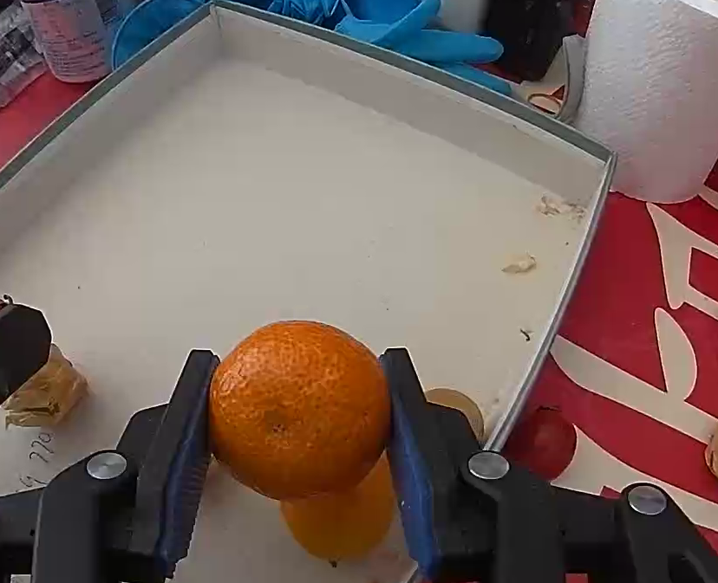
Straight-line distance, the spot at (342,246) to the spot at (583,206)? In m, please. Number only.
0.103
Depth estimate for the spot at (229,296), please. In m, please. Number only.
0.193
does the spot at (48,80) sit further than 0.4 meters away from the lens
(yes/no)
no
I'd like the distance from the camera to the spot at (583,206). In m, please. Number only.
0.211
